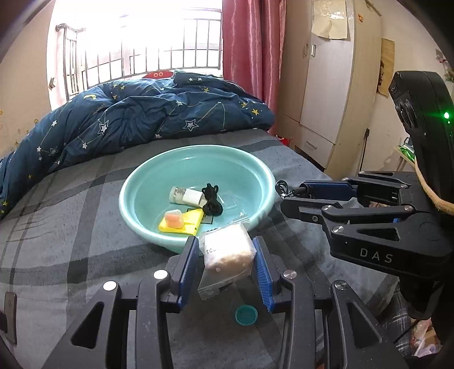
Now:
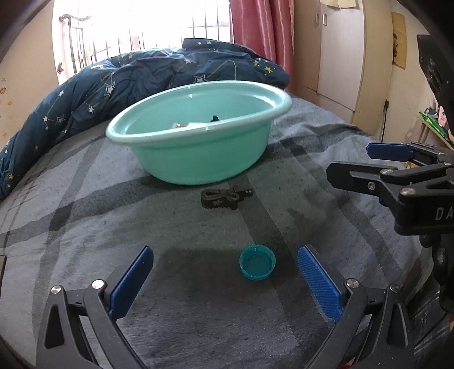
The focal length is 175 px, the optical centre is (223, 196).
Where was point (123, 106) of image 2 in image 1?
[117, 146]
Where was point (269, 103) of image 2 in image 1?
[257, 178]
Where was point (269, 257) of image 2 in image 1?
[253, 312]
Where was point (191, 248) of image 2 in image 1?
[202, 307]
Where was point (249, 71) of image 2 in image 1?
[237, 114]
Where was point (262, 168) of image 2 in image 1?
hidden
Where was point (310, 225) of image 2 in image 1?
hidden
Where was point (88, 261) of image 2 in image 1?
hidden
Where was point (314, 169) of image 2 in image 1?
[290, 237]
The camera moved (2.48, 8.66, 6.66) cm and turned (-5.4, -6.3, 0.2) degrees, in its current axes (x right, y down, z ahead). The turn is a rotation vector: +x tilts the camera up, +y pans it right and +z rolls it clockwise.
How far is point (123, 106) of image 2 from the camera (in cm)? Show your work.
Same point in image 1: (117, 146)
Lens distortion: too large to triangulate
Depth by eye ~ 49.1 cm
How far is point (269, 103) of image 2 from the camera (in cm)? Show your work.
Same point in image 1: (257, 178)
Lens distortion: too large to triangulate
Depth by eye ~ 24.6 cm
